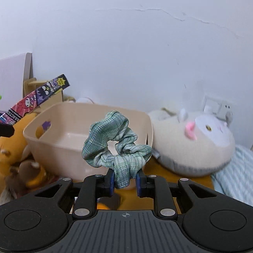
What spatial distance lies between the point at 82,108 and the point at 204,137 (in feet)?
1.15

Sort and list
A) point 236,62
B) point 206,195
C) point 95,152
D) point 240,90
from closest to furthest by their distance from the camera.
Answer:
point 206,195
point 95,152
point 236,62
point 240,90

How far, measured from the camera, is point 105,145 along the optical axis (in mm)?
135

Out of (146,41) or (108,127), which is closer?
(108,127)

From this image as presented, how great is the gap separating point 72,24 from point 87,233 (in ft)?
2.11

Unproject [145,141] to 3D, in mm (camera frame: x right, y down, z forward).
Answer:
(50, 38, 375)

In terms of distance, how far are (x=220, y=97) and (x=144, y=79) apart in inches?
12.63

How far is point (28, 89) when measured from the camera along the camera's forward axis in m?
0.54

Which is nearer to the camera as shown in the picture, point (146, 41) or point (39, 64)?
point (146, 41)

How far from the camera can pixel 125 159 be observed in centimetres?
12.4

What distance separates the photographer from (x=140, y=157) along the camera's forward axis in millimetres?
128

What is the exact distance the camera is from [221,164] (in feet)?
0.99

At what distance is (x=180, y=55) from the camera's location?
45.7cm

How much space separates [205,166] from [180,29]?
0.45m

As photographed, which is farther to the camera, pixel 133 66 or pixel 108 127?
pixel 133 66

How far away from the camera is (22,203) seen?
51 mm

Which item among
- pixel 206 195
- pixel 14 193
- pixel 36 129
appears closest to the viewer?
pixel 206 195

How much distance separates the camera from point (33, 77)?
585mm

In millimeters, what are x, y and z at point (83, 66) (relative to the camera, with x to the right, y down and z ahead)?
(-170, -247, 535)

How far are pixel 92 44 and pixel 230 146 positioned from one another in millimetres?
582

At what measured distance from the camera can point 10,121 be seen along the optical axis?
15.8cm

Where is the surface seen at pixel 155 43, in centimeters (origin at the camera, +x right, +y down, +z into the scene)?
(10.3, -29.9, 45.4)

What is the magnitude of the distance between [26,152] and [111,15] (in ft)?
1.75
